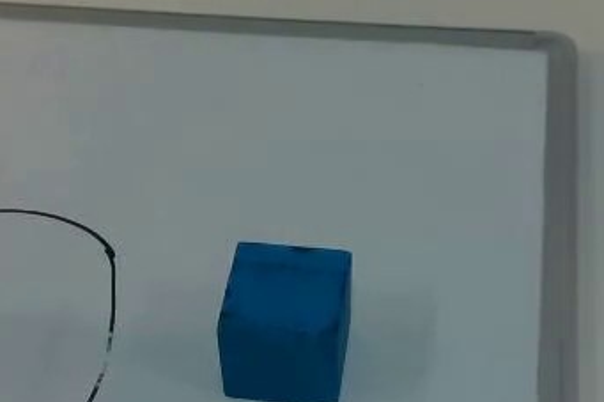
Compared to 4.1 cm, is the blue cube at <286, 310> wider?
Yes.
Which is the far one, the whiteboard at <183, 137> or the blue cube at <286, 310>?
The more distant is the whiteboard.
